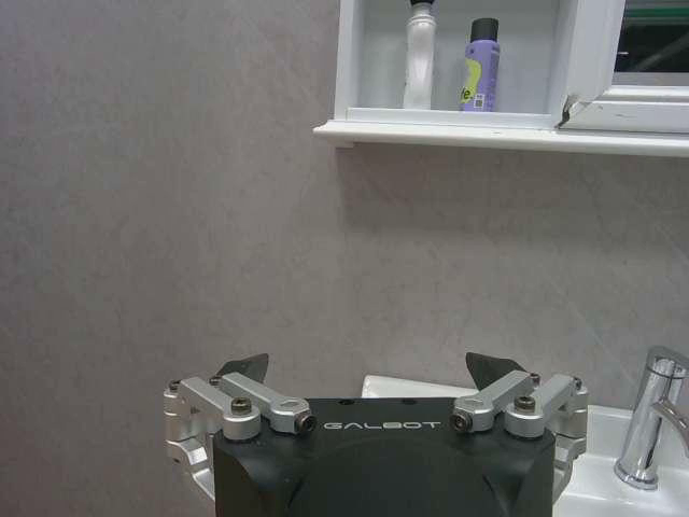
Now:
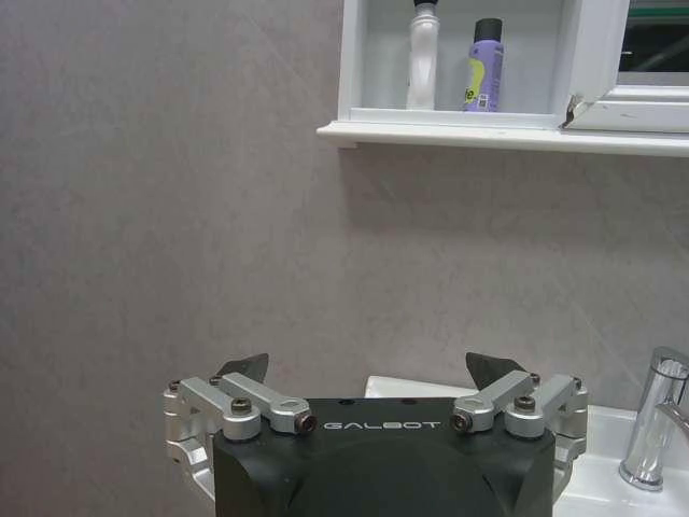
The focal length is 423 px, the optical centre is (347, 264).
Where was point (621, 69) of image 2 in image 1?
[617, 69]
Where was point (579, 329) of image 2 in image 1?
[576, 328]
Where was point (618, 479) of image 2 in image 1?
[614, 478]
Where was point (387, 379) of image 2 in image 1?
[384, 379]
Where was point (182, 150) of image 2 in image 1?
[179, 149]
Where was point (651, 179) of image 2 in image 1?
[647, 179]
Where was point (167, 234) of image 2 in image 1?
[164, 233]
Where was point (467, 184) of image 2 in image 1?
[464, 184]
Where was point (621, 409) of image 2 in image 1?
[617, 408]
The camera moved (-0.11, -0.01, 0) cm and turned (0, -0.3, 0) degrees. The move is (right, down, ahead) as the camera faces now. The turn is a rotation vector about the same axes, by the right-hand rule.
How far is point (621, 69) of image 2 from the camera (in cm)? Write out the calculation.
Match in image 1: (617, 69)
Lens distortion: small
Corrected for the turn = (617, 69) rotated by (0, 0.3, 0) degrees = (620, 68)
Shift in x = 620 - 621 = -1 px, too small to triangulate
Depth by eye ≈ 51.8 cm
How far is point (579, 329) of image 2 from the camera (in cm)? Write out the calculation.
Match in image 1: (576, 328)
Lens distortion: small
Corrected for the turn = (576, 328) rotated by (0, 0.3, 0) degrees = (579, 328)
Shift in y = 328 - 329 = -1 px, too small to triangulate
Depth by eye ≈ 62.3 cm
